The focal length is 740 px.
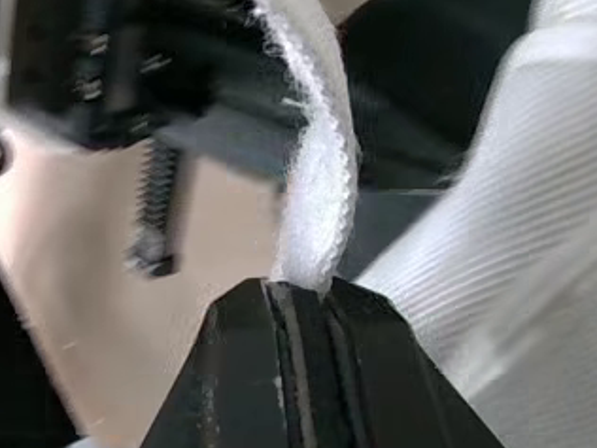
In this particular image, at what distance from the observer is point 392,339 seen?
0.075 metres

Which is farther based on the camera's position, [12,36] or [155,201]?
[155,201]

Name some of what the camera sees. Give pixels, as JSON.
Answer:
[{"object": "white strap", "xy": [318, 157]}]

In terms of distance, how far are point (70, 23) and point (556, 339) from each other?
113 mm

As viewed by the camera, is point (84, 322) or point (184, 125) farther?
point (84, 322)

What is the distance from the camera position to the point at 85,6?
151 millimetres

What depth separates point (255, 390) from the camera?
0.067 metres

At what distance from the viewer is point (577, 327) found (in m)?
0.094

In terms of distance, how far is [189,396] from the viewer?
0.228 ft

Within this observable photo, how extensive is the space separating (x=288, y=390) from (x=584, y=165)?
56mm

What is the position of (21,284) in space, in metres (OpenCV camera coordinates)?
(-0.153, 0.034, 0.395)

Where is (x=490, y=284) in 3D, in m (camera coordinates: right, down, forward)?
(0.025, 0.008, 0.100)

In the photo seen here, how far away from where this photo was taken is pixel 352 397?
0.067 metres

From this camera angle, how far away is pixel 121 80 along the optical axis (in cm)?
15.8

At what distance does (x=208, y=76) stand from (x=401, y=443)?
11.5 cm

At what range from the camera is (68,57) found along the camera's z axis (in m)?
0.155

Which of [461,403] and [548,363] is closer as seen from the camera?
[461,403]
